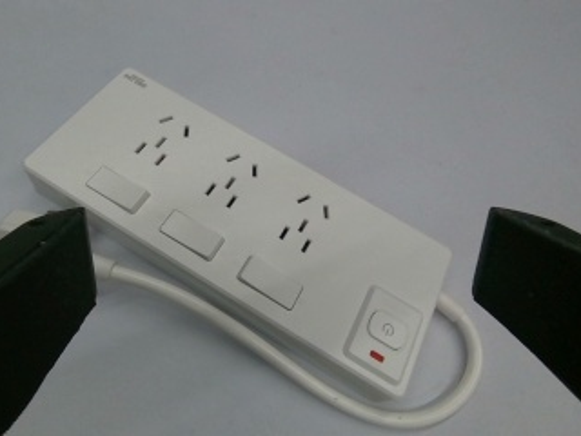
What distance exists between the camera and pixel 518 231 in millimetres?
87

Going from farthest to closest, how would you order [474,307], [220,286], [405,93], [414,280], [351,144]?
[405,93], [351,144], [474,307], [414,280], [220,286]

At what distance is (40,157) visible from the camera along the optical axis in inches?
7.42

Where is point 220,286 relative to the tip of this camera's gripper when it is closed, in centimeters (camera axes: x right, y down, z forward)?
(-3.3, 3.0, 6.9)

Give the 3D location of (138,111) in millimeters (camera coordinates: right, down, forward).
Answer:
(-84, -59, 213)

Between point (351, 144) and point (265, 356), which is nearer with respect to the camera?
point (265, 356)

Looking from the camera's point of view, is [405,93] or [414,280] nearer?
[414,280]

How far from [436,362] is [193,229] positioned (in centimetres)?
14.5

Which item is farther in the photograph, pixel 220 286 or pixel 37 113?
pixel 37 113

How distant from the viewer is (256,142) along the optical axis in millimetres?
221

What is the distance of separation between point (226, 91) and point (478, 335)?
0.211 meters

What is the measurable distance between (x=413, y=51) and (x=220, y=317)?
0.263 meters

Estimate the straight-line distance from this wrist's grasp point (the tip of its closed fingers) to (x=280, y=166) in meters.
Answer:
0.110

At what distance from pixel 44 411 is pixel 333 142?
216 millimetres

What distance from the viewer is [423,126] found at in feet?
0.947

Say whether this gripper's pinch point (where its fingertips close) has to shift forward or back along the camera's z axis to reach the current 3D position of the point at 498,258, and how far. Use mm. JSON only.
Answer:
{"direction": "back", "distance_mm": 20}

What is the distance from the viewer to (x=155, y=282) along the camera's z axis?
0.178m

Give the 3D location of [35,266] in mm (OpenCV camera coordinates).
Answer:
(-45, 9, 66)

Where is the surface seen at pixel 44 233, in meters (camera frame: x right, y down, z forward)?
(-0.048, 0.003, 0.073)

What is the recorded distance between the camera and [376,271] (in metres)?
0.203

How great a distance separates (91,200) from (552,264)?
182 millimetres

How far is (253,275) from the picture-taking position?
185mm

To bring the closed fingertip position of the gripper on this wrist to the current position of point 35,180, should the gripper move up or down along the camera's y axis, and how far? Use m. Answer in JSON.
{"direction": "up", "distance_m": 0.021}

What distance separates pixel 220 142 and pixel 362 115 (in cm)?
11.4

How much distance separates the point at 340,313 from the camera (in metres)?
0.189

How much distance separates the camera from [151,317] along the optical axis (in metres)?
0.191

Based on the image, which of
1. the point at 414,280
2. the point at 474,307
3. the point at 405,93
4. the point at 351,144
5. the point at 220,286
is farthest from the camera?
the point at 405,93
